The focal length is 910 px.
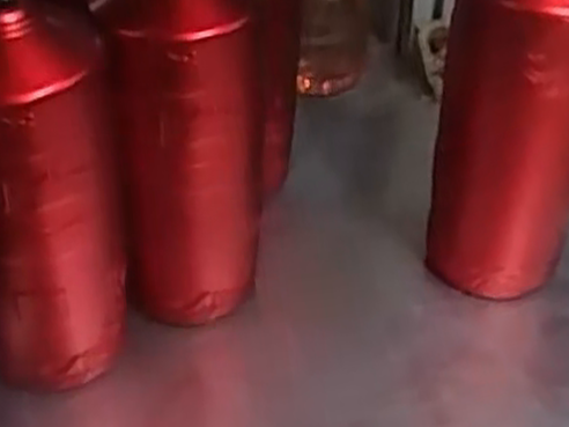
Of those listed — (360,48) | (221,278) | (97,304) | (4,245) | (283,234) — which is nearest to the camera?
(4,245)

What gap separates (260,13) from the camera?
0.412 metres

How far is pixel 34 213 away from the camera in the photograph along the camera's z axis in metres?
0.374

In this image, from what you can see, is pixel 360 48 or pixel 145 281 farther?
pixel 360 48

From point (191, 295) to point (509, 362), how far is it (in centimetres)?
16.7

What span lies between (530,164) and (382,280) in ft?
0.370

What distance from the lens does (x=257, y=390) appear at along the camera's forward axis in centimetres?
47.3

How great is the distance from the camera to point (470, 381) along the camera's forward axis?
1.528 feet

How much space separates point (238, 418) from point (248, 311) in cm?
7.2

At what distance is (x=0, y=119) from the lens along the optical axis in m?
0.342

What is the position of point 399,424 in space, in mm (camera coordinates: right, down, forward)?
(56, 103, 448)

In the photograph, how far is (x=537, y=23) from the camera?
414 millimetres

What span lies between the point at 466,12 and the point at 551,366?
0.597ft

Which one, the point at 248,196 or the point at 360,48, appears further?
the point at 360,48

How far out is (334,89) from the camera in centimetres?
69.6

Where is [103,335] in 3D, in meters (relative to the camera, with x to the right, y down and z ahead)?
(-0.089, 0.059, 0.439)

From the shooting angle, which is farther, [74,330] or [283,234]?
[283,234]

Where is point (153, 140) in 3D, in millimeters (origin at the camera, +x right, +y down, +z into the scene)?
(-57, -32, 396)

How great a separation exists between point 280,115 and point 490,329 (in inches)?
6.45

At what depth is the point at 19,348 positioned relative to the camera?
1.413ft

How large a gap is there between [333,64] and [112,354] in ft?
1.137

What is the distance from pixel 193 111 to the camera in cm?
39.6

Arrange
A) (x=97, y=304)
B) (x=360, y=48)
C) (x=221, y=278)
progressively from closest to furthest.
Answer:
(x=97, y=304) < (x=221, y=278) < (x=360, y=48)
